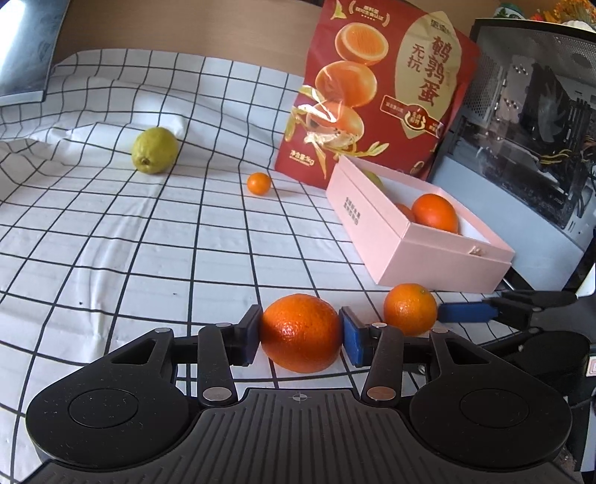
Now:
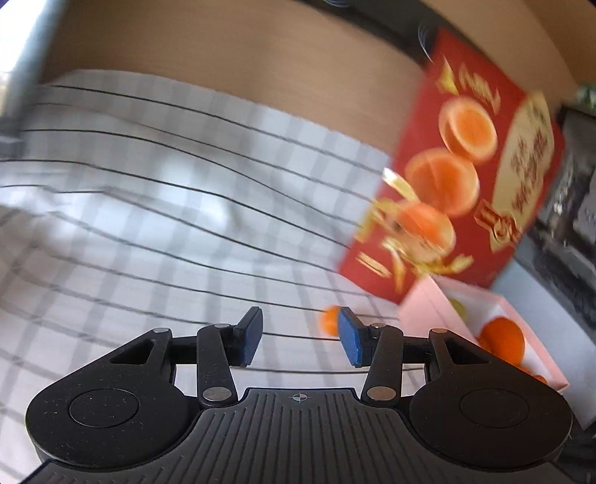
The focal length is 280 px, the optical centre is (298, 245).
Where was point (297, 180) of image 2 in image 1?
[240, 106]
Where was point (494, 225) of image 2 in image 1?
[404, 115]
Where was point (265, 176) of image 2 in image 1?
[215, 105]
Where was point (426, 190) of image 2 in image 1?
[328, 91]
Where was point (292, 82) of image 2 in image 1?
[226, 37]
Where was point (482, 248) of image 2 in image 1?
[395, 135]
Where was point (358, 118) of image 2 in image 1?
[279, 54]
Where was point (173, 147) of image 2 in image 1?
[146, 90]
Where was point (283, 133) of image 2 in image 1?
[223, 73]
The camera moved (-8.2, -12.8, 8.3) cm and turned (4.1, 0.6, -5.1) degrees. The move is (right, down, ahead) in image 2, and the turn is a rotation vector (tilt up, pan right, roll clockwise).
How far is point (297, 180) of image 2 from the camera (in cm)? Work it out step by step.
Same point in image 1: (240, 106)
Lens distortion: too large to triangulate
Estimated depth ≈ 34.4 cm
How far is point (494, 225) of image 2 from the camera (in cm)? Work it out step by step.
Same point in image 1: (404, 115)
Lens distortion: too large to triangulate
Estimated depth ≈ 29.2 cm
